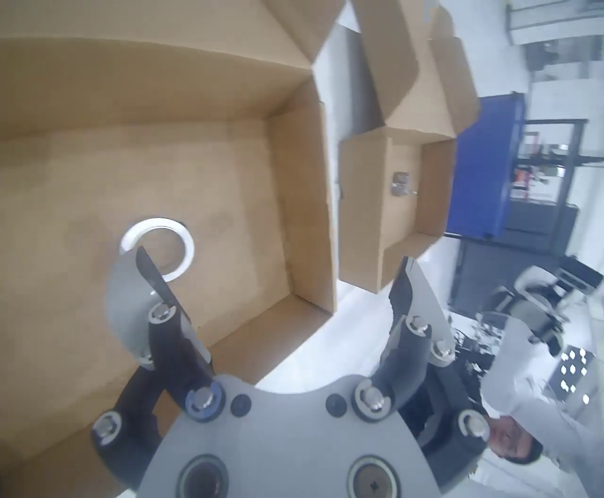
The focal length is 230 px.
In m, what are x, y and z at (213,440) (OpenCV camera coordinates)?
(-0.019, 0.047, 0.053)

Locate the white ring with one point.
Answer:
(158, 248)

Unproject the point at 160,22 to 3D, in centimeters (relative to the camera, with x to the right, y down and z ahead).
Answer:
(-6.3, -10.9, 9.9)

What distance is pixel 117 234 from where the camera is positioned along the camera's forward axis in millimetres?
154

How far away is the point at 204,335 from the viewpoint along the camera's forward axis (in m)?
0.216

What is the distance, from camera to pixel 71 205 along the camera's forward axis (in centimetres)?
13.3

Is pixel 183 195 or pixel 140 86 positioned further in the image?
pixel 183 195

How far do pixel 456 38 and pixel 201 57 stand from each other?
548 mm

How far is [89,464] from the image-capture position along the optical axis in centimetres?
13.7

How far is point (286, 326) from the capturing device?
0.244 metres

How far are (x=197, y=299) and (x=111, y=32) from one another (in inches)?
7.18

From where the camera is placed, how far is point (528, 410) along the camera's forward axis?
498 millimetres

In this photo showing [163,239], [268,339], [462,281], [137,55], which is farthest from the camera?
[462,281]

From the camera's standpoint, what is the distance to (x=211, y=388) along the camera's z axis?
6.2cm

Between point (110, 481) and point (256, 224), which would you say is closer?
point (110, 481)

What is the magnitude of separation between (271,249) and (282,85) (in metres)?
0.151

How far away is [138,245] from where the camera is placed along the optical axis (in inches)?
6.43

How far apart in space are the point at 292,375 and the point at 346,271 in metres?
0.176
